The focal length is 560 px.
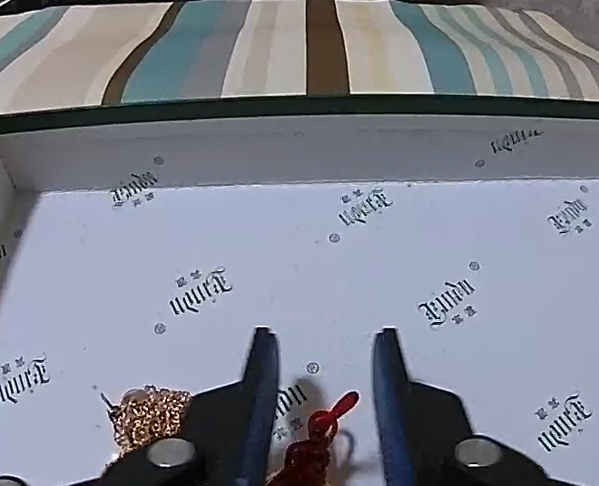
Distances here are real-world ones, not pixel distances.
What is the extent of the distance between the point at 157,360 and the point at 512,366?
0.096 metres

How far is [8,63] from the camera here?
9.45 inches

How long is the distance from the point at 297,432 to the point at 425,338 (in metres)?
0.044

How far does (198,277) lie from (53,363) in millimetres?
50

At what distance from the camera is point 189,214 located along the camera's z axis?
0.176 metres

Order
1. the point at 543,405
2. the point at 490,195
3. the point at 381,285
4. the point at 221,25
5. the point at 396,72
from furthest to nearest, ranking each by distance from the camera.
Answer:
the point at 221,25 → the point at 396,72 → the point at 490,195 → the point at 381,285 → the point at 543,405

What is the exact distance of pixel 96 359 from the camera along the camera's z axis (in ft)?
0.476

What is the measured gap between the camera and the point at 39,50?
25.2 cm

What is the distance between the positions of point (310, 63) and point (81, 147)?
0.102 m

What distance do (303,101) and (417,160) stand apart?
0.141 feet

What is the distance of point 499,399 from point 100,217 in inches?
5.25

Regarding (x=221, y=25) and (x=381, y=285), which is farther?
(x=221, y=25)

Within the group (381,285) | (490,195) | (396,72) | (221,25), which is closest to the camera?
(381,285)

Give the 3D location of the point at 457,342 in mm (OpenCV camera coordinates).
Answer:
(43, 28, 149)

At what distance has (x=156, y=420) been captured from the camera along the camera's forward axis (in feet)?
0.419

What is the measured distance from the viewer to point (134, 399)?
0.132 m

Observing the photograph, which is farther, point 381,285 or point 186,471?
point 381,285

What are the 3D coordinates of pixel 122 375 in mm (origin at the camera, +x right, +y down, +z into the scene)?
(-47, 36, 143)

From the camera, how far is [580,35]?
0.275 meters

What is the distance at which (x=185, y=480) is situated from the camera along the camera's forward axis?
76mm

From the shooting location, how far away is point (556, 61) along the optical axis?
0.723 feet

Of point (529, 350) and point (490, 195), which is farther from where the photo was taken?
point (490, 195)

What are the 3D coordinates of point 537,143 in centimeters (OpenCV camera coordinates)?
(7.9, -3.3, 17.3)
